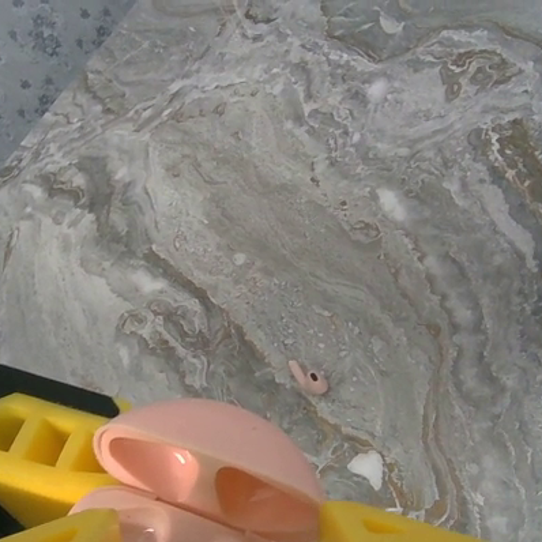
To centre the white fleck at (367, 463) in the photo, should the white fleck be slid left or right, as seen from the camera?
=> Left.
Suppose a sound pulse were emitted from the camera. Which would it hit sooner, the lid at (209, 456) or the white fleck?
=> The lid.
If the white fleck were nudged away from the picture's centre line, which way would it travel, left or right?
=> Right.
